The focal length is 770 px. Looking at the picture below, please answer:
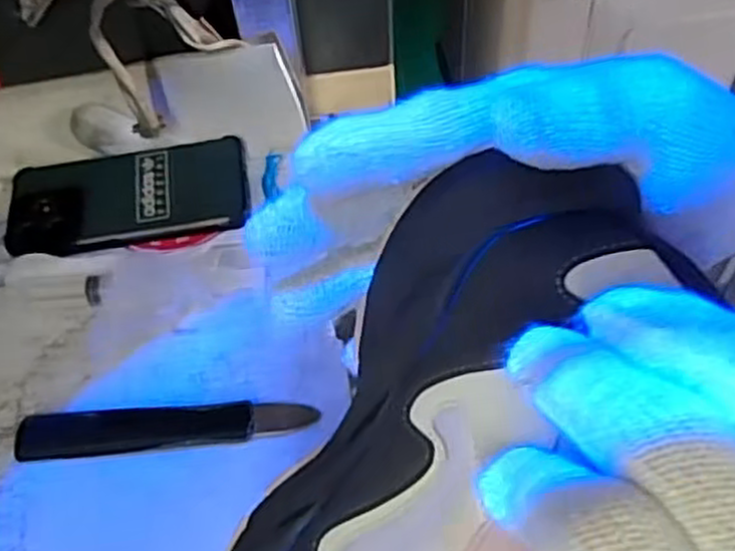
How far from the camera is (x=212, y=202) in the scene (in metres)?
0.522

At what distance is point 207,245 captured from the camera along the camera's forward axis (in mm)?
522

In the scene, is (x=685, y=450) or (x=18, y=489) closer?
(x=685, y=450)

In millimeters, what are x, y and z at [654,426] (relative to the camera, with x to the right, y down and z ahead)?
(53, 28, 144)

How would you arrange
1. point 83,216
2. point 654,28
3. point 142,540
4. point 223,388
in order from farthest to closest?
point 654,28
point 83,216
point 223,388
point 142,540

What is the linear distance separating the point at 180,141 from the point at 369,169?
0.369 meters

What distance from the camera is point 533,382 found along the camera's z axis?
18.4 cm

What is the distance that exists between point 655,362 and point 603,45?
602 millimetres

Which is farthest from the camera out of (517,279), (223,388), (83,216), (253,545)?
(83,216)

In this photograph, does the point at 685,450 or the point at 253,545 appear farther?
the point at 253,545

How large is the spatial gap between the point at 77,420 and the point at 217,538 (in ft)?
0.348

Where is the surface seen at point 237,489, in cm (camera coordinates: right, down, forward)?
(-7.2, 11.8, 42.0)

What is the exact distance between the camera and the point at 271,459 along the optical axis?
1.396ft

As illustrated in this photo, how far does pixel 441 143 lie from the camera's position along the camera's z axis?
9.25 inches

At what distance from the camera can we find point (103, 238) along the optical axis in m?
0.517

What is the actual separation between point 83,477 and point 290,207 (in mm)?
265

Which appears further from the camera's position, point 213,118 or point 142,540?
point 213,118

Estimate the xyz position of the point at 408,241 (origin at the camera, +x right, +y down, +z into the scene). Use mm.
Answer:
(13, -11, 252)

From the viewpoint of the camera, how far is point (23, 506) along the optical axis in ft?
1.358

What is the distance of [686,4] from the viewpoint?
0.680 meters

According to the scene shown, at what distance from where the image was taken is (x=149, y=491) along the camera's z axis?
42.0 cm

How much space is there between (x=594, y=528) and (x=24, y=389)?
41.1cm

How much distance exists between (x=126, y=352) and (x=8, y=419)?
0.077 metres
